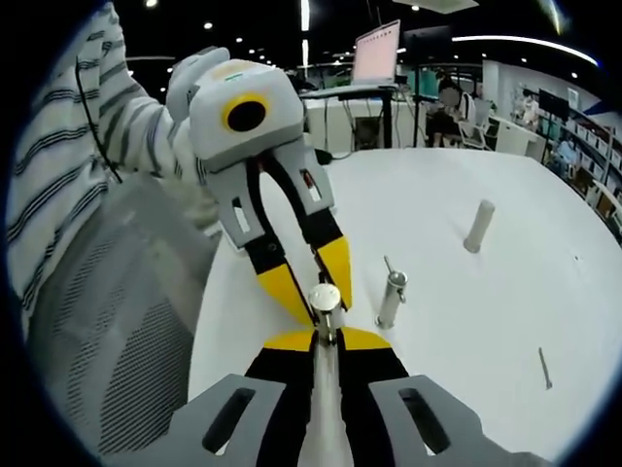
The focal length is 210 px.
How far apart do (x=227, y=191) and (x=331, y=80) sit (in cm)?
528.7

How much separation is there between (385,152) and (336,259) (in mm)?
447

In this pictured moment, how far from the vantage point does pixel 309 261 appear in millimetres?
231

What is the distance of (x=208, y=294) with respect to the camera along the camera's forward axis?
0.679 feet

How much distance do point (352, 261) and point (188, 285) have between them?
20.6 centimetres

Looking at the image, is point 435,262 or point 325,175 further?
point 435,262

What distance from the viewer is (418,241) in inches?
9.19

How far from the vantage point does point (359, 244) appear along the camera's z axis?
0.242 m

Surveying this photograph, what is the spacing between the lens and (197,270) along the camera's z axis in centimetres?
23.7

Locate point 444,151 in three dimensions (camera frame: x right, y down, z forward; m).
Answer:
(0.357, -0.250, 0.482)

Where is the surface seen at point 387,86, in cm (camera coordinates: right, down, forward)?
(18.6, -42.7, 44.4)

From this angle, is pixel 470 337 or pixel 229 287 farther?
pixel 229 287

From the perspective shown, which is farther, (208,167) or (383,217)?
(383,217)

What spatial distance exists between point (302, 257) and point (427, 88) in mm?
1859

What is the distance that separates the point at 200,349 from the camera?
0.507 ft

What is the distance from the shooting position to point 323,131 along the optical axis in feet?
5.904

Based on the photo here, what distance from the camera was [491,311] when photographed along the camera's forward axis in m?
0.145

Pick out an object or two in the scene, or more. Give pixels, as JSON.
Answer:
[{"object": "striped sleeve", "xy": [58, 175]}]
